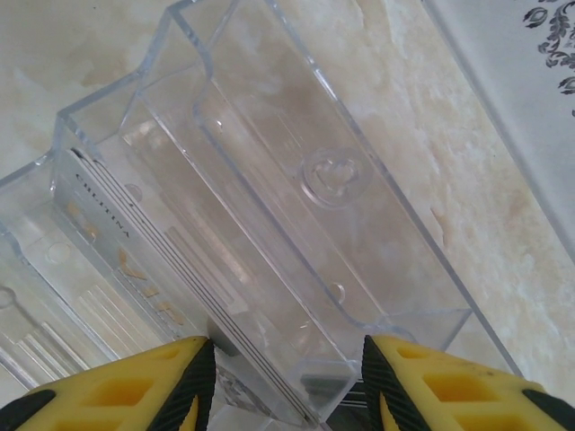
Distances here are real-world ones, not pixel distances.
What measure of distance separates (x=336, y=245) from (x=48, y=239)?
0.439 feet

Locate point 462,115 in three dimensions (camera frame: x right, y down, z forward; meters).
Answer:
(0.134, -0.080, 0.270)

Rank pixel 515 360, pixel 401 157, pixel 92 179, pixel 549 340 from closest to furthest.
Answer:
pixel 92 179 < pixel 401 157 < pixel 515 360 < pixel 549 340

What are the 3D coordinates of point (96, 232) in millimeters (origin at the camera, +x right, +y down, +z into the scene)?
(-66, 4, 122)

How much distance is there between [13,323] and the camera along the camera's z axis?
125mm

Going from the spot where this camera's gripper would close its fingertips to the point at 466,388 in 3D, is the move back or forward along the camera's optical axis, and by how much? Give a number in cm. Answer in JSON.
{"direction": "back", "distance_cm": 2.5}

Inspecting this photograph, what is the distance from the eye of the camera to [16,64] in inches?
5.42

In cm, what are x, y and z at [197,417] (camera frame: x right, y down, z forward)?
(-2.1, 4.5, 8.0)

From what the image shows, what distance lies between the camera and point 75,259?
137 millimetres

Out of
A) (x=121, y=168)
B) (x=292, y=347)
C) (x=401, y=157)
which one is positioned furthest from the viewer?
(x=401, y=157)

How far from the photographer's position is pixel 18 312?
0.13m

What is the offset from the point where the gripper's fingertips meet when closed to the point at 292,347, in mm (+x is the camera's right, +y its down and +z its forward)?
(2, 27, 80)

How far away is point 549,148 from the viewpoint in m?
0.30

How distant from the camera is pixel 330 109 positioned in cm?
20.9

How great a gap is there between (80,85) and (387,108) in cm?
17.6

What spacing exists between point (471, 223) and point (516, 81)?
134 millimetres

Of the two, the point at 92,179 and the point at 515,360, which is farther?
the point at 515,360

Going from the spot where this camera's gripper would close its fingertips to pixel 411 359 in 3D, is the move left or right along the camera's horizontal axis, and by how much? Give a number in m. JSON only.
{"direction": "right", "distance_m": 0.026}

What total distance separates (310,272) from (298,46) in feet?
0.43

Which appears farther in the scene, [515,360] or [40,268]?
[515,360]

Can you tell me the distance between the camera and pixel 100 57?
0.15 meters

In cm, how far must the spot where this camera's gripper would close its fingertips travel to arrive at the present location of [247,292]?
7.7

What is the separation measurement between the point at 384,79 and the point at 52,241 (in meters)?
0.21

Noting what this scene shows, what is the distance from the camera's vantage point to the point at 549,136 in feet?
0.97

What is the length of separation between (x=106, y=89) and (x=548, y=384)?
1.160ft

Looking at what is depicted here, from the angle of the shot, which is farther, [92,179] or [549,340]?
[549,340]

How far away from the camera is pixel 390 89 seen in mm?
236
